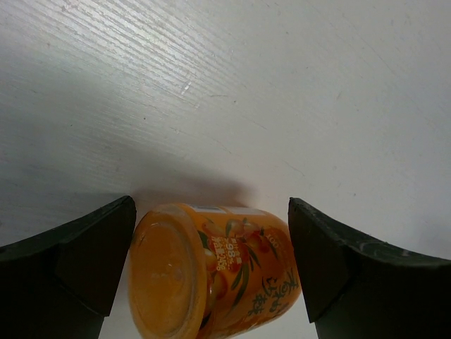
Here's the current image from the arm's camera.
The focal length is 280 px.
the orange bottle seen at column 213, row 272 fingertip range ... 5.1 cm
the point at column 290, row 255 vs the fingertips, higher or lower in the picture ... lower
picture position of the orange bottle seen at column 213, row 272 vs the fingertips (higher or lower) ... lower
